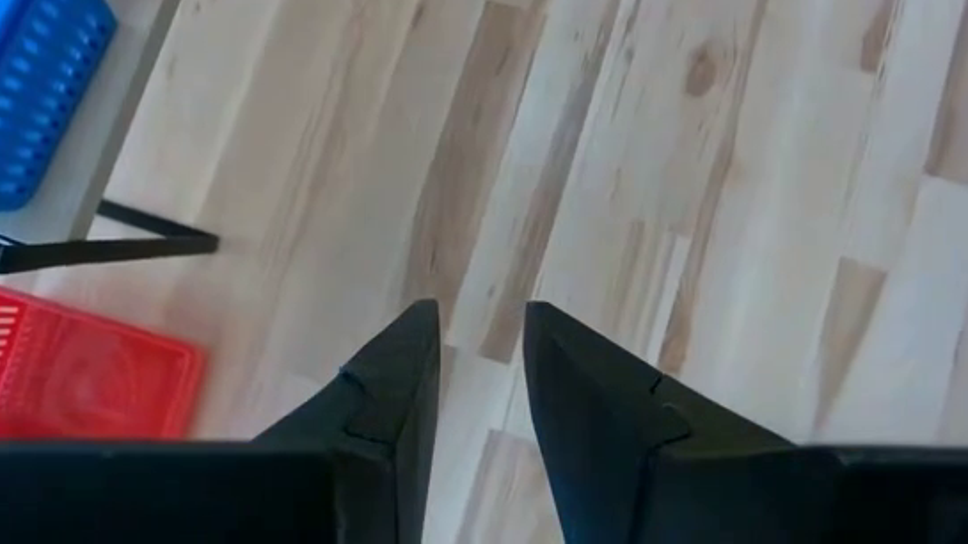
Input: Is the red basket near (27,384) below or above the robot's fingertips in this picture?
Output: In the picture, the red basket near (27,384) is below the robot's fingertips.
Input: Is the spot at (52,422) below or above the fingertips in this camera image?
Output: In the camera image, the spot at (52,422) is below the fingertips.
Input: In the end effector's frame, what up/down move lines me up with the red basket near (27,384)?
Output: It's 0.163 metres down in the gripper's frame.
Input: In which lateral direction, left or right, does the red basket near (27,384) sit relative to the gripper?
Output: The red basket near (27,384)? left.
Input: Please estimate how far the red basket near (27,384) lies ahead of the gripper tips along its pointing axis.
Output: About 0.211 metres.
